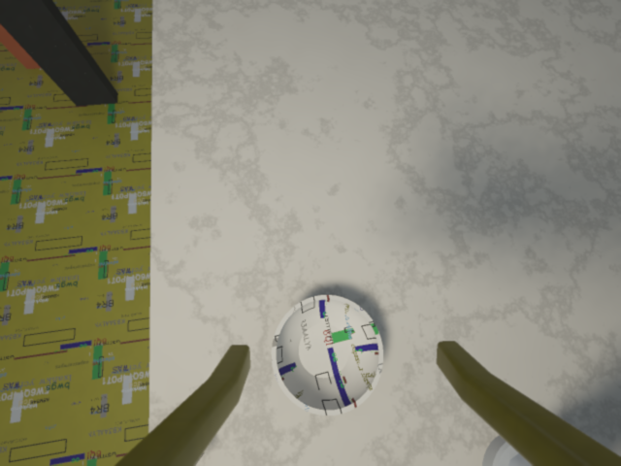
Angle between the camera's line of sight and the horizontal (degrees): 72
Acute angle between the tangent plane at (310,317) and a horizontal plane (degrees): 47
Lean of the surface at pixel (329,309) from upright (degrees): 34
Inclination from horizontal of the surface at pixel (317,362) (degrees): 0
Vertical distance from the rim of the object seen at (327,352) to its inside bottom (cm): 4.0
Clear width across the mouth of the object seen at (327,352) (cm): 11.0
